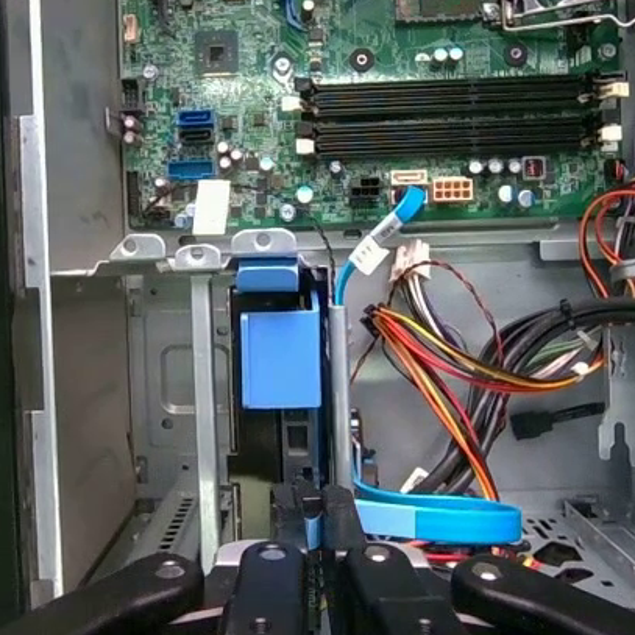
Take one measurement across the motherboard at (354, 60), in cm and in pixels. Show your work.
Physical span ≈ 24.4 cm
Endpoints: (124, 60), (620, 60)
Span in the image = 620 − 124 = 496 px
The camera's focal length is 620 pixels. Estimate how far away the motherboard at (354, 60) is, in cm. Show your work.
Distance = focal length × physical span / span in the image = 620 × 24.4 / 496 = 30.5 cm
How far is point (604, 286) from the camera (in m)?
0.28
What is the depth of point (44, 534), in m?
0.16
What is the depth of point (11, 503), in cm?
15.4
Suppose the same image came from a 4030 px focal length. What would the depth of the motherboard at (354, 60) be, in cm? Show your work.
Distance = focal length × physical span / span in the image = 4030 × 24.4 / 496 = 198.2 cm
